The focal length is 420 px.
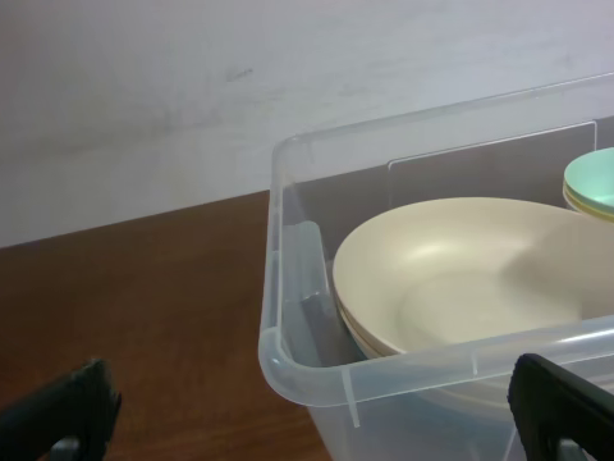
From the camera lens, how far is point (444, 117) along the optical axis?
1.175ft

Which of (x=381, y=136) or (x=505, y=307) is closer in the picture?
(x=505, y=307)

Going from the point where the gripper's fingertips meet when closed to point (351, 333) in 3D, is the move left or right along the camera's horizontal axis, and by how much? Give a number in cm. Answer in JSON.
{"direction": "right", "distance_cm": 2.5}

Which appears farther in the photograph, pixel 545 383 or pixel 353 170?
pixel 353 170

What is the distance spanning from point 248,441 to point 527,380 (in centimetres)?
23.2

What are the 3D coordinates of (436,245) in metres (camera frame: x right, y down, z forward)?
(0.106, 0.012, 0.337)

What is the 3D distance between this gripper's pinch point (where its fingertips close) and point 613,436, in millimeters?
56

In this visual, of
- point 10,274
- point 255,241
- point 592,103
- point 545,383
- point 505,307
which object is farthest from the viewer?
point 10,274

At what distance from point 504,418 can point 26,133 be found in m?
0.647

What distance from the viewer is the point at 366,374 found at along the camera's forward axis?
0.137 meters

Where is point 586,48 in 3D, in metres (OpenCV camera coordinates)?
(0.388, -0.253, 0.560)

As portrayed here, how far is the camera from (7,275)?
55.4 cm

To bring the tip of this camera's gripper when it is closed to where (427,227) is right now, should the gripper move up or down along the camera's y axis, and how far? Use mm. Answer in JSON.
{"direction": "up", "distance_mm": 37}

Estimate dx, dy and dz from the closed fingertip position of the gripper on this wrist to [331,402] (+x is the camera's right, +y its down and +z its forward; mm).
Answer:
(7, 24, 44)

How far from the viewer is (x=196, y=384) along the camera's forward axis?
326 millimetres

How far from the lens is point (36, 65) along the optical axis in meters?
0.532

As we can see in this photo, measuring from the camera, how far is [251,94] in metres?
0.564

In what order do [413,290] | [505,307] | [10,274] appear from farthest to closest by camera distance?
1. [10,274]
2. [413,290]
3. [505,307]

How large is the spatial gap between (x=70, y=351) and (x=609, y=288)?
446mm

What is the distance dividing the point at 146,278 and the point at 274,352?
36.7 centimetres

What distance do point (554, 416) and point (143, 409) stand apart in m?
0.309

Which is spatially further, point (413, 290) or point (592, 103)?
point (592, 103)

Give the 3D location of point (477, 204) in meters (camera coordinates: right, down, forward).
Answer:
(0.140, -0.022, 0.337)

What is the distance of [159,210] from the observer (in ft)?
2.082

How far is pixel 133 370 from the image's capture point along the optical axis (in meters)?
0.353

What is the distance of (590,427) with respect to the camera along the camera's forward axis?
0.068 m

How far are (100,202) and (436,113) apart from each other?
0.501 metres
